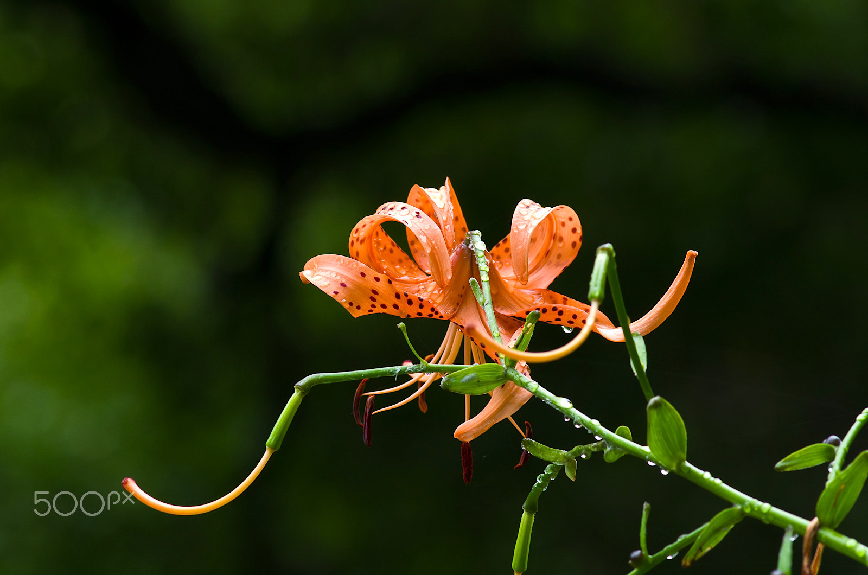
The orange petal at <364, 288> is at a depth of 23.3 cm.
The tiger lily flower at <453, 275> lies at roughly 22.7 cm from the camera.
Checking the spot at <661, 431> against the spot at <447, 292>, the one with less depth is the spot at <661, 431>.
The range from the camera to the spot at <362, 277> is 23.4 cm.
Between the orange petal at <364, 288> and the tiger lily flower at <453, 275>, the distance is 2.5 cm.
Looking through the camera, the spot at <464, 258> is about 22.6 cm away.
